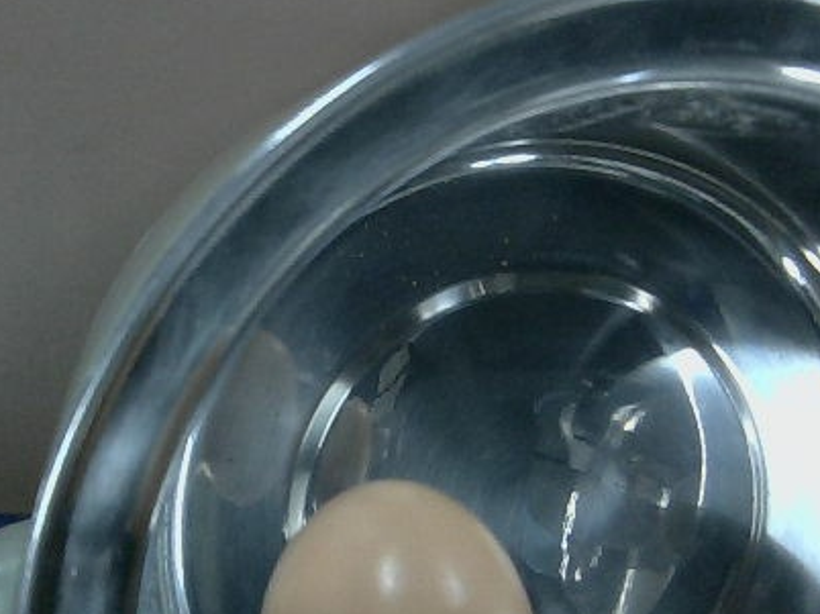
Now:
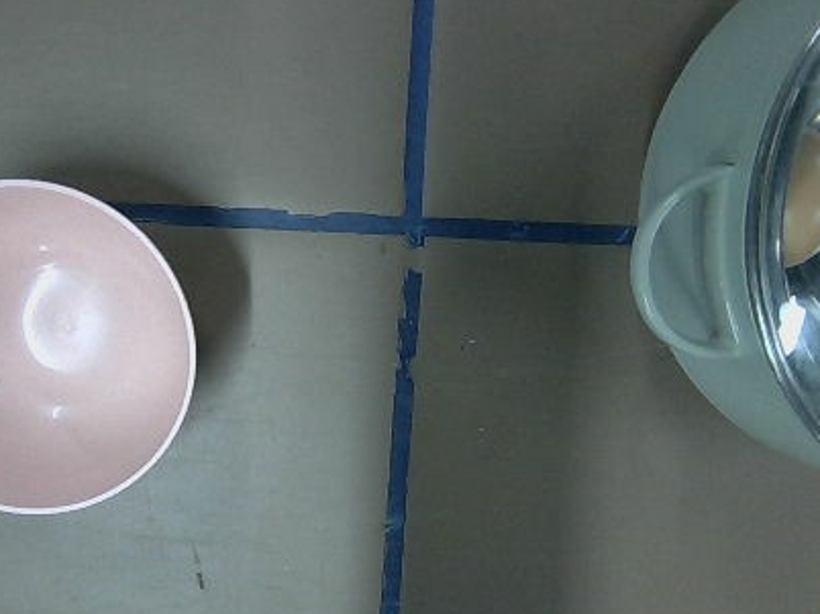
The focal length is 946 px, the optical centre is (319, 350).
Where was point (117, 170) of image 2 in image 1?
out of view
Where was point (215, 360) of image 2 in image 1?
out of view
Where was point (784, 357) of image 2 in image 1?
out of view
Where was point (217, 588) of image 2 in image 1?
out of view
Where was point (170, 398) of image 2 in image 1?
out of view
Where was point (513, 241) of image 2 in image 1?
out of view
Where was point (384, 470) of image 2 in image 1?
out of view
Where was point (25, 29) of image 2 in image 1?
out of view
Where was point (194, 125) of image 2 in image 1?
out of view
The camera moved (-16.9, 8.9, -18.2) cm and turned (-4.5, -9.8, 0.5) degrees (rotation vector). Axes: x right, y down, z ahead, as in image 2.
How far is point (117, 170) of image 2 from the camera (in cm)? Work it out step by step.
Match in image 1: out of view, so can't triangulate
Depth ~ 46.6 cm
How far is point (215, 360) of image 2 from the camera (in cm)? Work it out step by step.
Match in image 1: out of view, so can't triangulate
Depth ~ 48.3 cm
